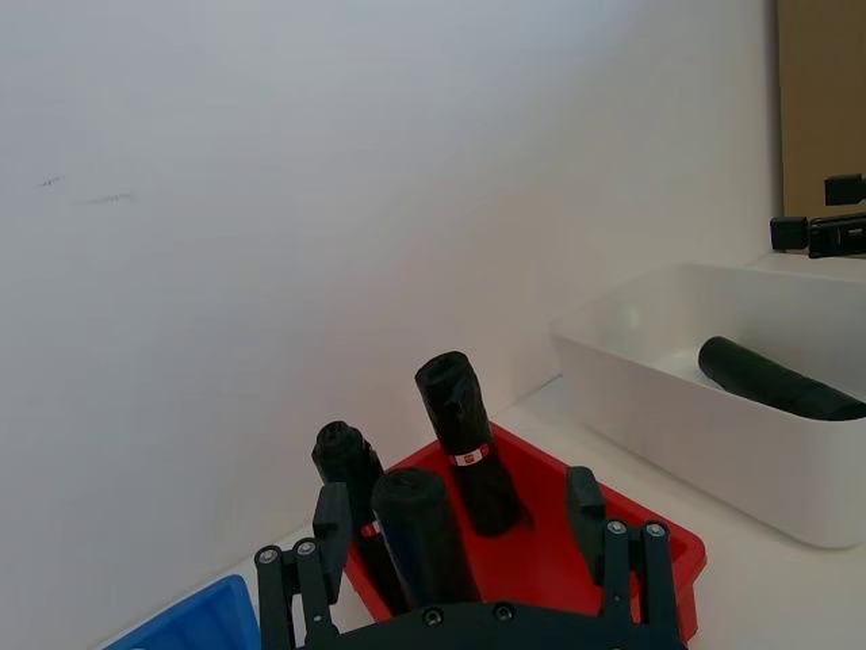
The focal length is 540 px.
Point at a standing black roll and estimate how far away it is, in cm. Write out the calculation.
Pixel: (422, 540)
Edge pixels: (388, 550), (457, 527)
Size in the image = sqrt((457 - 388)^2 + (550 - 527)^2) = 73 px
Actual size: about 3.8 cm
Distance = focal length * actual size / size in the image = 540 * 3.8 / 73 = 28.1 cm
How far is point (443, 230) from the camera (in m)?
0.551
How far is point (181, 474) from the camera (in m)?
0.464
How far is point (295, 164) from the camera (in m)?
0.467
